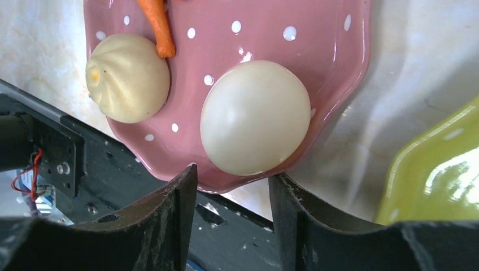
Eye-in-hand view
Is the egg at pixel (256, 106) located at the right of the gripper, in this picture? Yep
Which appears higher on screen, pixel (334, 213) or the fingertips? The fingertips
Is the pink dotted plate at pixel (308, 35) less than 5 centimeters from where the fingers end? Nope
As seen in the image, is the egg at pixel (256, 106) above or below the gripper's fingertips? Above
